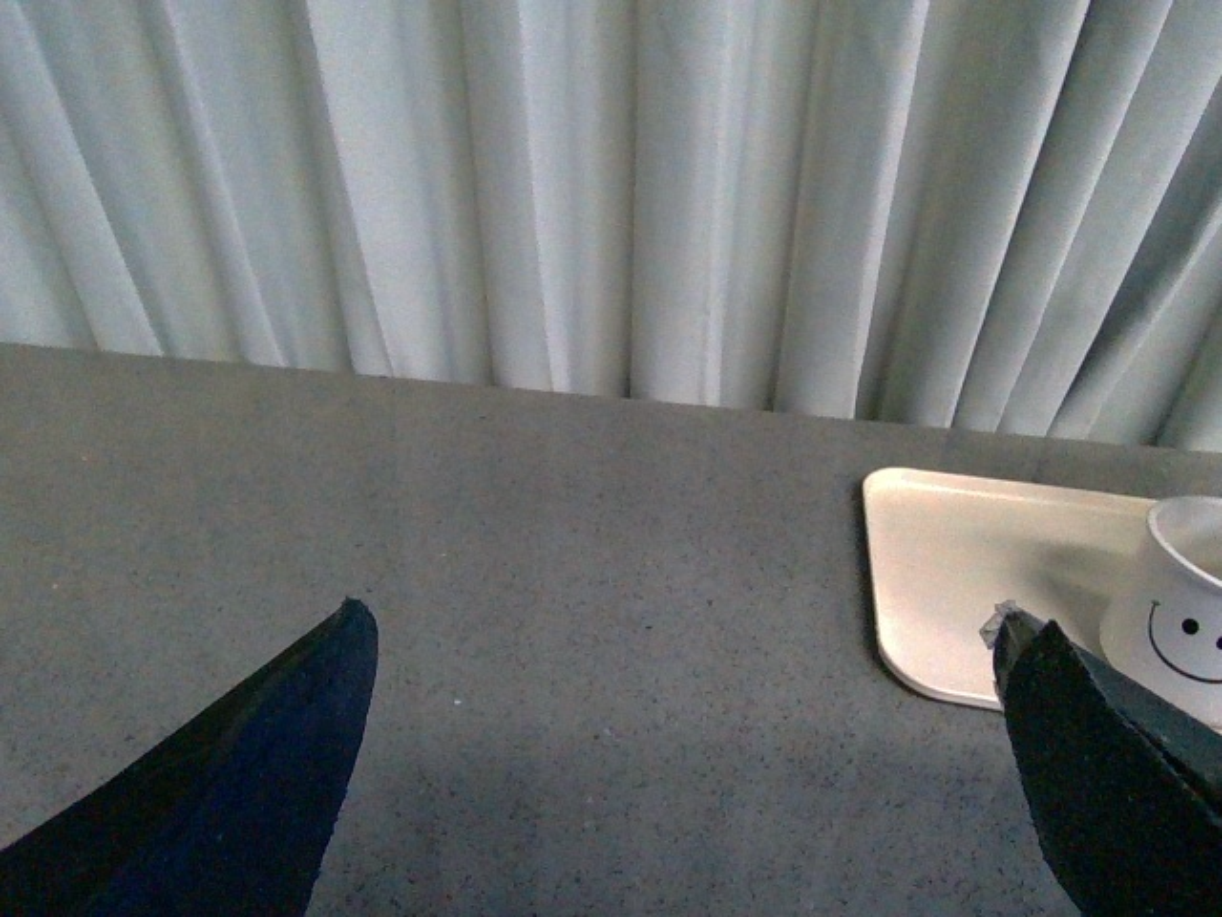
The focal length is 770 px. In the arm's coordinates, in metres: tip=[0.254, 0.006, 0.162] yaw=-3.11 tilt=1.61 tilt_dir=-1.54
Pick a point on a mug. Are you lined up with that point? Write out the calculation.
Mug: at (1159, 635)
Where the gripper would land if it went straight down: below the image
Offset right in the image: about 0.283 m
Offset up in the image: about 0.224 m
Image right, in the arm's axes = (cos(yaw), sin(yaw)) = (cos(-3.11), sin(-3.11)) = (-1.000, -0.032)
Image up, in the arm's axes = (-sin(yaw), cos(yaw)) = (0.032, -1.000)
Move = offset right * image right + offset up * image up = 0.283 * (-1.000, -0.032) + 0.224 * (0.032, -1.000) = (-0.276, -0.233) m
New position = tip + move = (0.254, 0.006) + (-0.276, -0.233) = (-0.022, -0.227) m
Length of the move = sqrt((-0.276)^2 + (-0.233)^2) = 0.361 m
Lined up (within 0.02 m)? 0.361 >= 0.02, so no
